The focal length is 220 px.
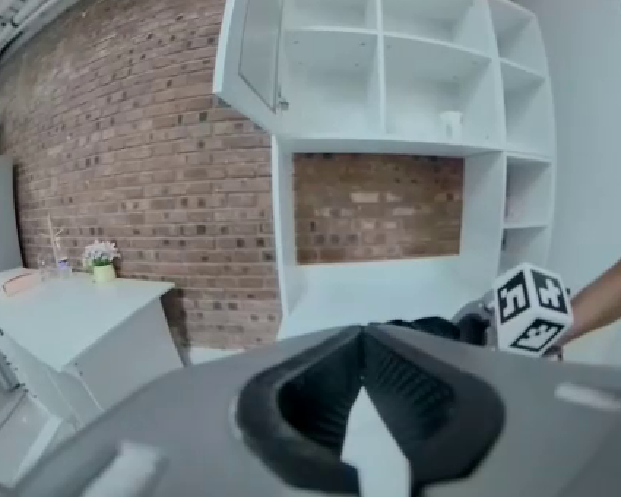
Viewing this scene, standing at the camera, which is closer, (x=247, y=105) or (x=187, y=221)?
(x=247, y=105)

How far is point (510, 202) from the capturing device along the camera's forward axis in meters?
0.763

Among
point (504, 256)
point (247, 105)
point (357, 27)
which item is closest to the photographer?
point (247, 105)

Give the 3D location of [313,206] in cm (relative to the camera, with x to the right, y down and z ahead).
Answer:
(1.0, -17.2, 90.6)

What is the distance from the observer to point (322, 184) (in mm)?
879

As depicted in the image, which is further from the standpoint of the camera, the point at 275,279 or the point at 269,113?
the point at 275,279

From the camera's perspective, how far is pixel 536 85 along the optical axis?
1.465ft

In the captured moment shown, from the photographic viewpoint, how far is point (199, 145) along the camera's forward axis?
0.864 meters

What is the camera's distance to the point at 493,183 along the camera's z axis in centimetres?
58.2

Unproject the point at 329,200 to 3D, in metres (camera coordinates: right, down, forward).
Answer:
(0.076, -0.196, 0.896)

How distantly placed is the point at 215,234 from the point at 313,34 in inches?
33.33

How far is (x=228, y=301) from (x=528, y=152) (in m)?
1.391

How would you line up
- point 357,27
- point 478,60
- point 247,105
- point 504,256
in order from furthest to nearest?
1. point 504,256
2. point 357,27
3. point 478,60
4. point 247,105

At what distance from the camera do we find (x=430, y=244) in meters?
0.930

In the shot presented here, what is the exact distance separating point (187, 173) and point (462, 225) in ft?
4.022

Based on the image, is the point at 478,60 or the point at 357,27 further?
the point at 357,27

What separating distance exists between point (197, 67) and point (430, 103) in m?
1.037

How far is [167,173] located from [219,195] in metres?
0.284

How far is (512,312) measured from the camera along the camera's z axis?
0.180 metres

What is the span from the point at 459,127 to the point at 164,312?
4.958 ft

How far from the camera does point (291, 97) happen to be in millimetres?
595

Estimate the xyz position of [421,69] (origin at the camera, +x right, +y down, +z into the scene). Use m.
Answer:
(0.395, -0.668, 0.592)

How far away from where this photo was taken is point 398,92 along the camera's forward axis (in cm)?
68.9
